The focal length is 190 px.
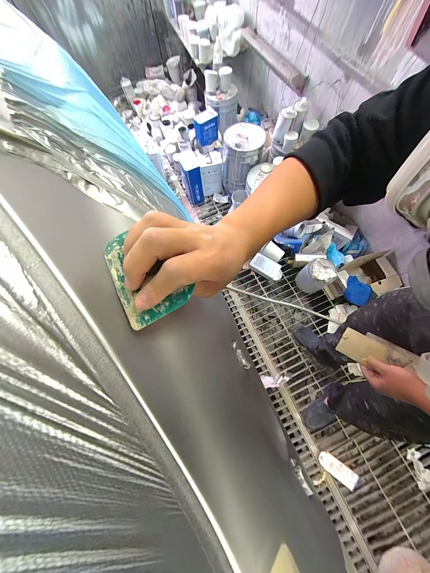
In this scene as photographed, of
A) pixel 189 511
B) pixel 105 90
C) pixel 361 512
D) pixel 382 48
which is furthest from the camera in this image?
pixel 105 90

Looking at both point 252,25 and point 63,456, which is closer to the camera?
point 63,456

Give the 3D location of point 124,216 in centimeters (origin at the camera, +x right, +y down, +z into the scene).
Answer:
(-11.8, -9.1, 24.3)

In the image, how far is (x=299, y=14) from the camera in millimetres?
869

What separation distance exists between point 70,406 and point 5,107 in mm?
275

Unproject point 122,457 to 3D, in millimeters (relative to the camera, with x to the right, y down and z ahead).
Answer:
(-56, 104, 113)

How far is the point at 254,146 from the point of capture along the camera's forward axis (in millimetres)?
1038

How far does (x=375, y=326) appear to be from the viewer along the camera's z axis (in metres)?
0.622

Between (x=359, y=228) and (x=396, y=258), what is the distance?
0.262 m

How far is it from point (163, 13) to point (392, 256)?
2.120m

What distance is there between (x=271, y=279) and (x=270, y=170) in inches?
26.63

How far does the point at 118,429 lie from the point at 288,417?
1.176 meters

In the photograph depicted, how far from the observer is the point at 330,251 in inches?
44.85

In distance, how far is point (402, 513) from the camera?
34.13 inches

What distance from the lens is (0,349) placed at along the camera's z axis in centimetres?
9.4

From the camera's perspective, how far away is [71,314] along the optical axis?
5.16 inches

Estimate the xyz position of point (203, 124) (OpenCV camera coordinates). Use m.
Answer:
(-0.080, -1.137, 1.310)

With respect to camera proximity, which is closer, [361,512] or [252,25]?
[361,512]

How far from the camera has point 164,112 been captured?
152.2cm

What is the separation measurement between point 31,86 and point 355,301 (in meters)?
1.358

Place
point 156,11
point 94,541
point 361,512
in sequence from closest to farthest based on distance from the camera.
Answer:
point 94,541 → point 361,512 → point 156,11

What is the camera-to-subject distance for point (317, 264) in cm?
104.4

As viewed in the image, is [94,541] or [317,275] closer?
[94,541]
